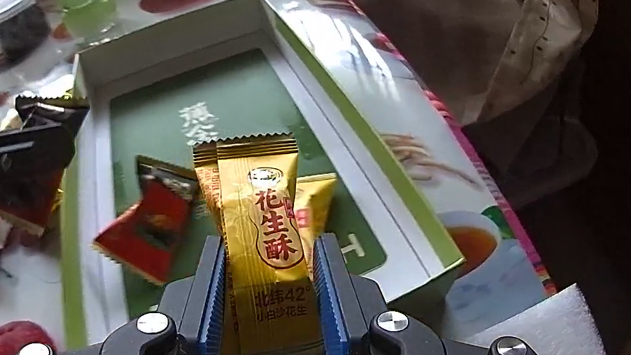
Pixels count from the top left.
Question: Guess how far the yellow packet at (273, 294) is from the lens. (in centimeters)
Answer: 10.6 cm

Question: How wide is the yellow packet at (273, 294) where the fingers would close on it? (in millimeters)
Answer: 22 mm

